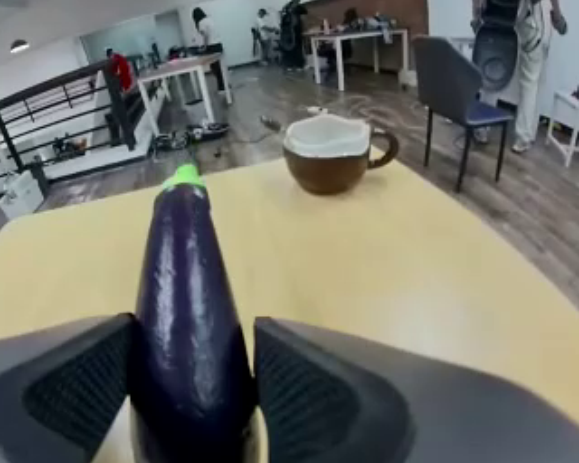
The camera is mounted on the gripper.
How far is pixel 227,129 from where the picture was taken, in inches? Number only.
103.3
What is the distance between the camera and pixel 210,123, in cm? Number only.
265.6
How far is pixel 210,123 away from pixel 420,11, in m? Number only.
3.420
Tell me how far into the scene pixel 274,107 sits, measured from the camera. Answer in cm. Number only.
334.3
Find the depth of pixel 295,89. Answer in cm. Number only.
400.9
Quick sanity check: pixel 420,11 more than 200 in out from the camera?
No
